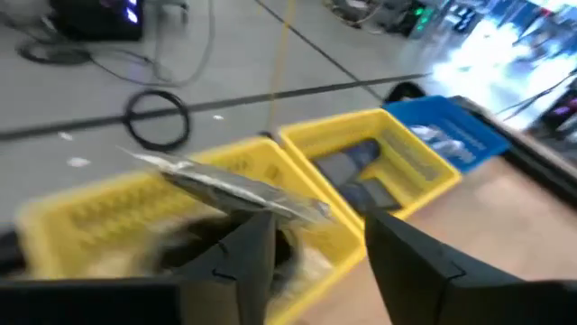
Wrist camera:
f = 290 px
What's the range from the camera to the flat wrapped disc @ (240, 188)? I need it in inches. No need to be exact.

7 inches

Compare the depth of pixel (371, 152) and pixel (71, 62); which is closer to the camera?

pixel (371, 152)

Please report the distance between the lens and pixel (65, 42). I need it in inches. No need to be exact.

68 inches

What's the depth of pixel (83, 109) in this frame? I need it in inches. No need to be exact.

54 inches

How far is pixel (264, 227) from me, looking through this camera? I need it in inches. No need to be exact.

3 inches

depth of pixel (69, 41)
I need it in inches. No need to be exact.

69 inches

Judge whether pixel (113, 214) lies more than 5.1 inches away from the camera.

yep

